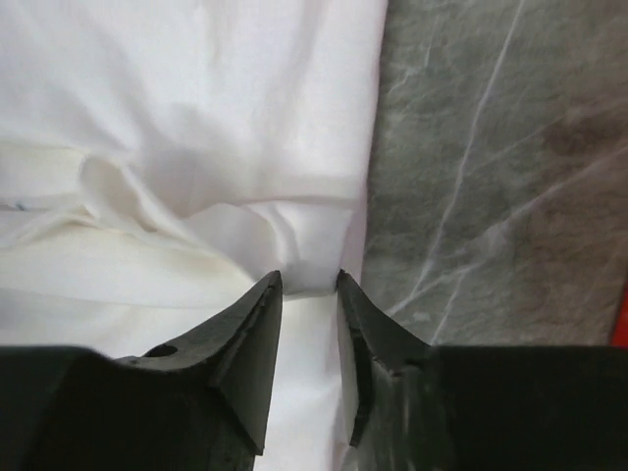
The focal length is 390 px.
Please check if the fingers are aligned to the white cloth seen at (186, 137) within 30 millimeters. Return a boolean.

False

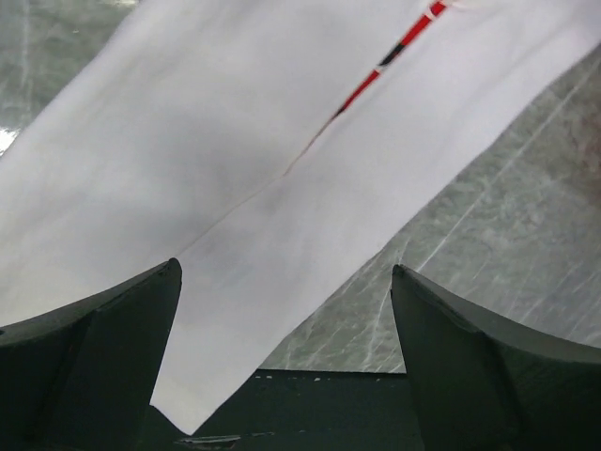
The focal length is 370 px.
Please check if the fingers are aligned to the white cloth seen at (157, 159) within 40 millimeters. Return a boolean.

False

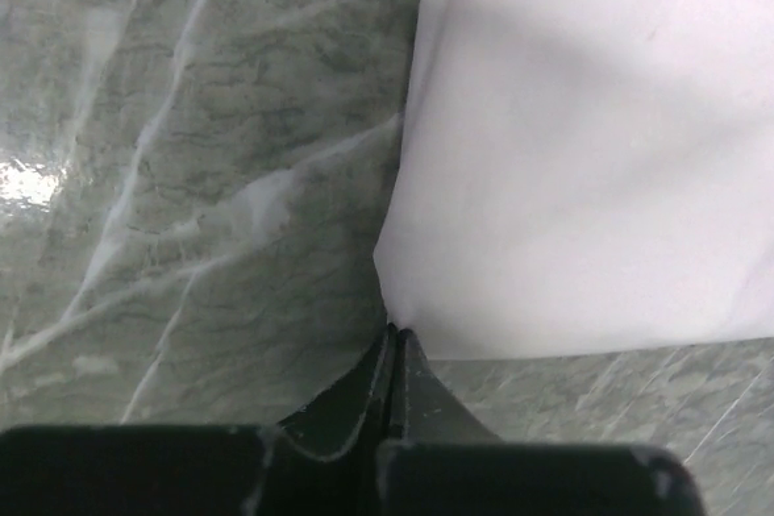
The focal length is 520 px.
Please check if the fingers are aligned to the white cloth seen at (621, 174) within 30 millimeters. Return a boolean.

False

